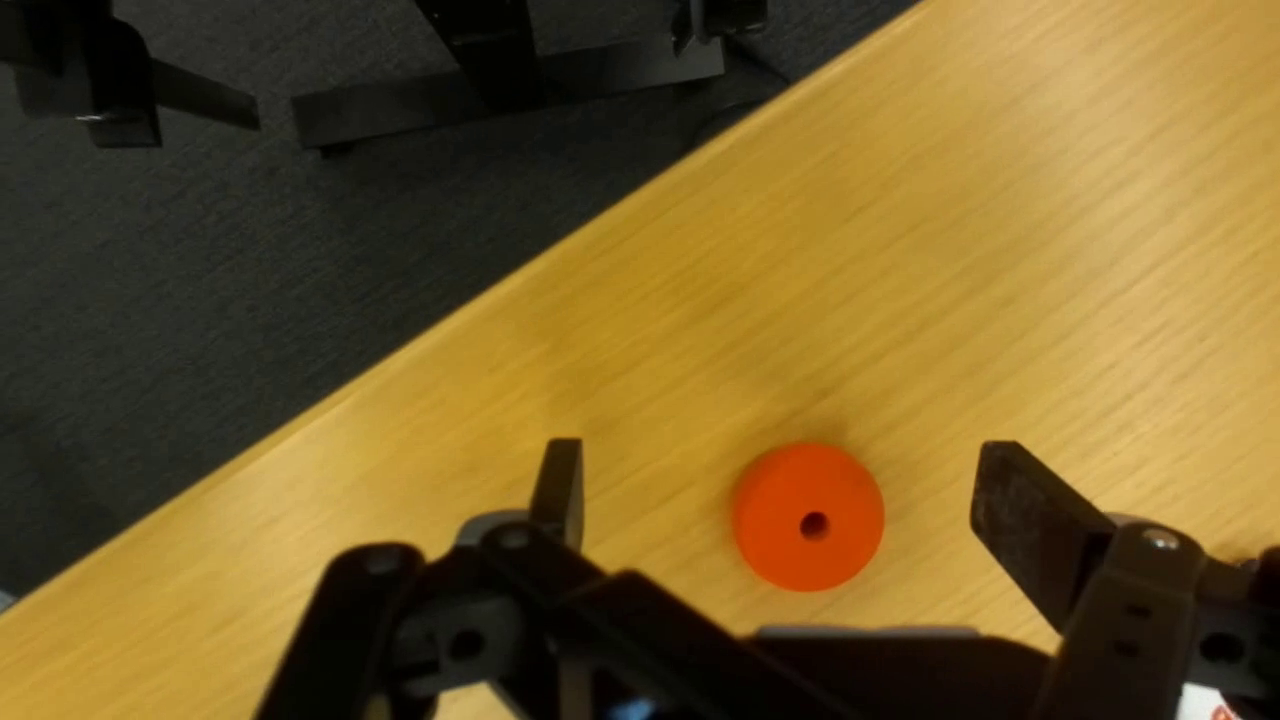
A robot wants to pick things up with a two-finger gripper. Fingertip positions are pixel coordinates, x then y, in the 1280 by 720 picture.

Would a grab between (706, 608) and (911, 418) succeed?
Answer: Yes

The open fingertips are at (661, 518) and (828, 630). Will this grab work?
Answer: No

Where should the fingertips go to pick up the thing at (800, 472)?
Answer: [[711, 583], [902, 442]]

